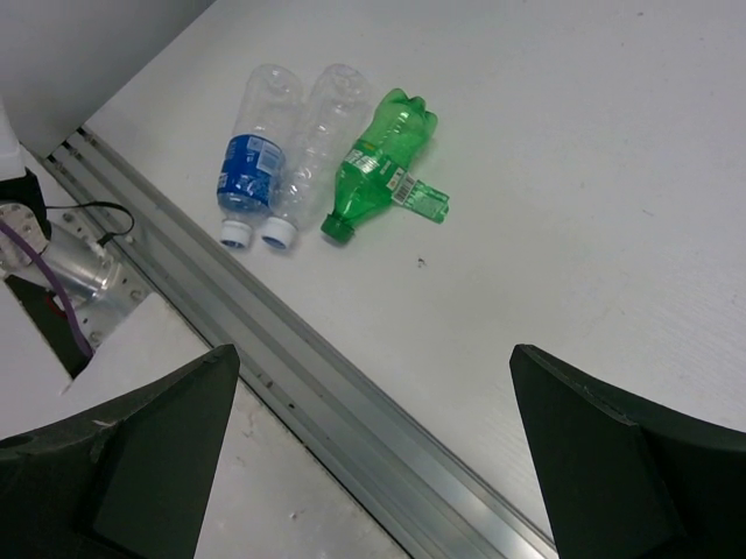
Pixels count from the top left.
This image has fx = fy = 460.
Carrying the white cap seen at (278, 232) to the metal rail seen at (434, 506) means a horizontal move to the right in the frame.
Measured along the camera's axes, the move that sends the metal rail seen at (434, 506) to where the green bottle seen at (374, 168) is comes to 5 cm to the left, 28 cm up and 7 cm forward.
